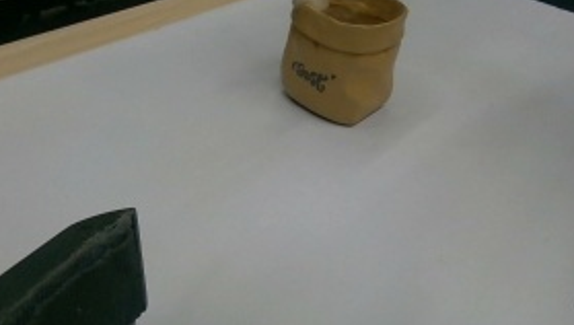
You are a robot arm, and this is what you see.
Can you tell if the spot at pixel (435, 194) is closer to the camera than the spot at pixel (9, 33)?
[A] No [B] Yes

[B]

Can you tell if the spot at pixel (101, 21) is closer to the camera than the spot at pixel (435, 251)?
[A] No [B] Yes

[A]

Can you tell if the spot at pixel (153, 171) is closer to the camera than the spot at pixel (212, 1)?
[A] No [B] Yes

[B]

